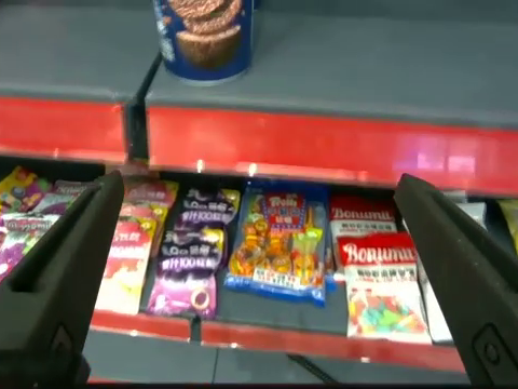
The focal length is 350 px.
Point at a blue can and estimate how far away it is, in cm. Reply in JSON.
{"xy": [204, 39], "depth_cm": 22.2}
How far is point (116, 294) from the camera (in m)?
0.57
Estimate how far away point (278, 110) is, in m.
0.23
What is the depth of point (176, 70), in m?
0.24
